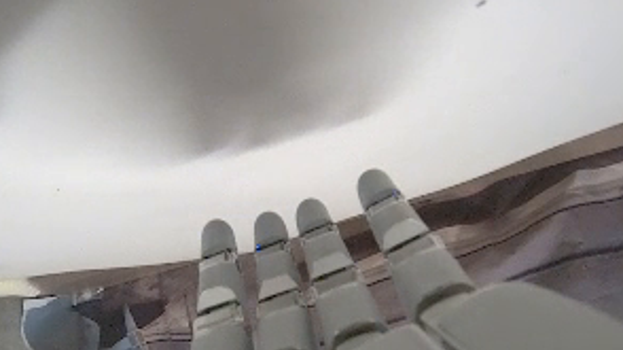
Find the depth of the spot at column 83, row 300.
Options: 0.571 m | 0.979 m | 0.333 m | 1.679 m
0.979 m
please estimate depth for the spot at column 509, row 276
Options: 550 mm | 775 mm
550 mm
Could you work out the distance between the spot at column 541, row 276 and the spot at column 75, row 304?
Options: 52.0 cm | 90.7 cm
90.7 cm
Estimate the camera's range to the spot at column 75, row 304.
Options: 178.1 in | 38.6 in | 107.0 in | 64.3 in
38.6 in
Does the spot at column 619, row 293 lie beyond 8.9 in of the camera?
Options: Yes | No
Yes
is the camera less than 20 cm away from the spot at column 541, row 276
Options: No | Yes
No
